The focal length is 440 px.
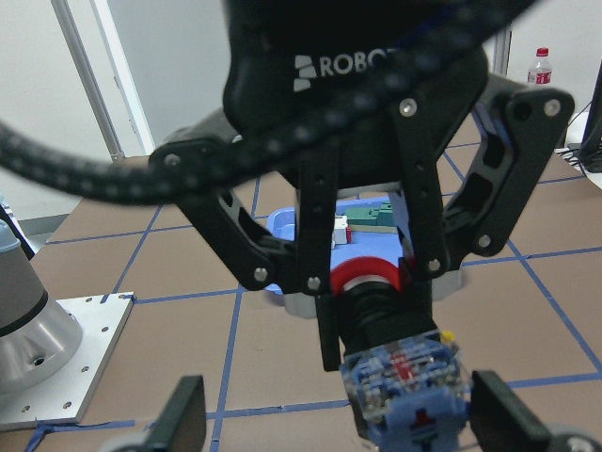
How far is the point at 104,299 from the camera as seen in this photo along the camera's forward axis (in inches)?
30.29

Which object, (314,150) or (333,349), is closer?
(314,150)

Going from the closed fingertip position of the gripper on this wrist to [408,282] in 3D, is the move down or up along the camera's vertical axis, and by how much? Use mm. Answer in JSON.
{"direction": "up", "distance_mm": 35}

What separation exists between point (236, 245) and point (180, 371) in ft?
1.76

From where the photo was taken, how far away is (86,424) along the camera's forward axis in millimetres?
571

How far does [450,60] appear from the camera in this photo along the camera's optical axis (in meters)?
0.12

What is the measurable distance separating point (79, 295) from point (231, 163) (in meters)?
0.81

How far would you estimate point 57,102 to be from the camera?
232.2 cm

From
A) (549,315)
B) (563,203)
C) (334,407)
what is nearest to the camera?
(334,407)

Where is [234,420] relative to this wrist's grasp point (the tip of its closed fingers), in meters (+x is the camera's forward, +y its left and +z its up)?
(0.388, 0.097, -0.186)

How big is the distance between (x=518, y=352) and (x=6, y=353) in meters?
0.70

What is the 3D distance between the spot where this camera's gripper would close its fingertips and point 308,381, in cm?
44.6

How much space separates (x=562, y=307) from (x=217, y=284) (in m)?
0.55

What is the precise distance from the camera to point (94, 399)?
0.60 m

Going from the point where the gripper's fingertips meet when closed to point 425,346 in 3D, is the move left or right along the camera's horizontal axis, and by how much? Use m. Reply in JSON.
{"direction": "right", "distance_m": 0.029}

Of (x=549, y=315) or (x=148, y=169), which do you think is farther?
(x=549, y=315)

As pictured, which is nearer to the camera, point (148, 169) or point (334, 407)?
point (148, 169)

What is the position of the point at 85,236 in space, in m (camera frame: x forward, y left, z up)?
(1.003, 0.499, -0.025)

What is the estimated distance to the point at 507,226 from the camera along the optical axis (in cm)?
16.4

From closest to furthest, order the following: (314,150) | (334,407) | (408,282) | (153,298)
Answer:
1. (314,150)
2. (408,282)
3. (334,407)
4. (153,298)

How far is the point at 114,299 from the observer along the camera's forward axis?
2.509ft

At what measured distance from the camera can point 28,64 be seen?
7.268ft

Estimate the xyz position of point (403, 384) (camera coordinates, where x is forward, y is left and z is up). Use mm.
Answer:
(137, -32, -50)

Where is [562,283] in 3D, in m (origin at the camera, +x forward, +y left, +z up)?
(0.667, -0.396, -0.088)

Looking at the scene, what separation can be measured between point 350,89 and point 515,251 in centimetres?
71.5

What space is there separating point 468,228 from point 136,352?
626mm

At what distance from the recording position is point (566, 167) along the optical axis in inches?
37.99
